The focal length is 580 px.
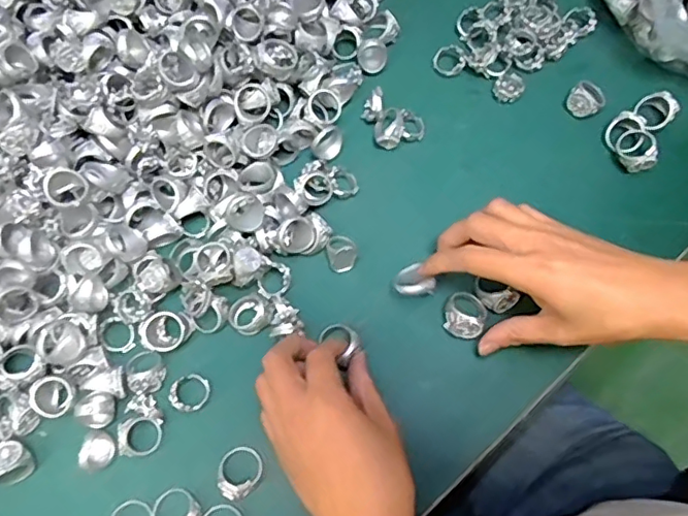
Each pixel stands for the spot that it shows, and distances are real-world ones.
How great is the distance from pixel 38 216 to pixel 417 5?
0.342 metres

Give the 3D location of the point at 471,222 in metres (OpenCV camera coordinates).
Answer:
(0.080, -0.022, 0.361)

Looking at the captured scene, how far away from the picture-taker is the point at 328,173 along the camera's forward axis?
416 mm

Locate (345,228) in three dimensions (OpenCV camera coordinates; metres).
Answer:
(0.001, -0.021, 0.413)

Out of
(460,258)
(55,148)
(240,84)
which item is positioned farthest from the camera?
(240,84)

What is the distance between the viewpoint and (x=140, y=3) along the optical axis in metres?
0.415

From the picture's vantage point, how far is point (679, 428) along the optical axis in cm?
86.1

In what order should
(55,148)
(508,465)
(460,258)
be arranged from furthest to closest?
(508,465) > (55,148) > (460,258)

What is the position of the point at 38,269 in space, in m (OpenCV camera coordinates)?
(-0.195, 0.008, 0.370)

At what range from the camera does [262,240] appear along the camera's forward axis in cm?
39.2

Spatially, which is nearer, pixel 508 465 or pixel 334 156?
pixel 334 156

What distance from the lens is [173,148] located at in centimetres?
40.8

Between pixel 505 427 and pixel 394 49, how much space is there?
301mm

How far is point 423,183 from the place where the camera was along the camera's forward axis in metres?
0.428

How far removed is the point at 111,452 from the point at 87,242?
0.437 ft

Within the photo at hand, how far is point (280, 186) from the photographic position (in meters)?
0.407

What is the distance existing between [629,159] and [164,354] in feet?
1.146

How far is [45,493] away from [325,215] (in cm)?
25.1

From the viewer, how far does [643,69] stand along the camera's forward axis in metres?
0.457

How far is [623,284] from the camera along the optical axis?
1.048 ft

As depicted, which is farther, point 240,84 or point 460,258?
point 240,84

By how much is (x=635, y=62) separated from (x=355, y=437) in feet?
1.214

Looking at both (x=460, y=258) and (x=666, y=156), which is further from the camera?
(x=666, y=156)
